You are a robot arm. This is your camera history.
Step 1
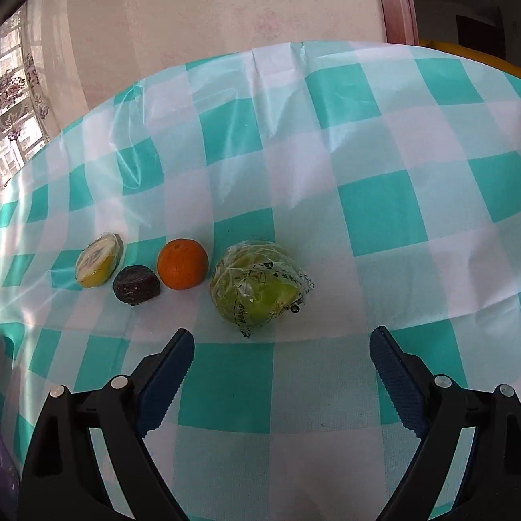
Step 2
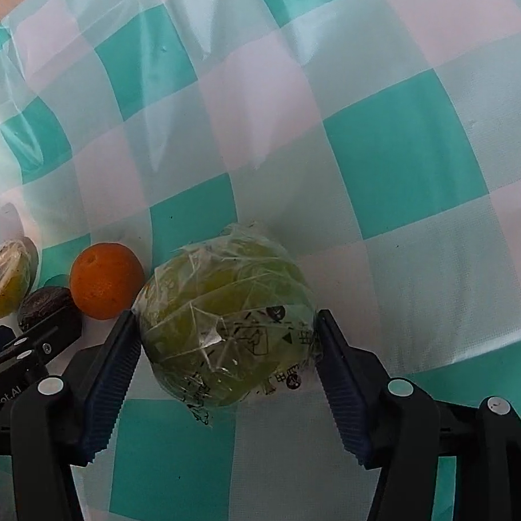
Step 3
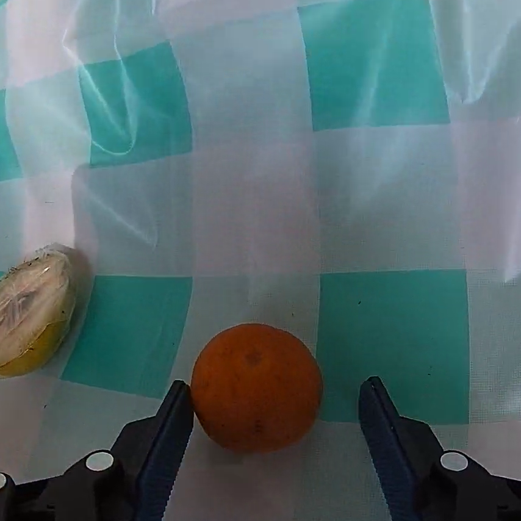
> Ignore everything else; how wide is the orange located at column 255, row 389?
~4.0 cm
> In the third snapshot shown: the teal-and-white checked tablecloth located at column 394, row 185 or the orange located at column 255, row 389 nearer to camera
the orange
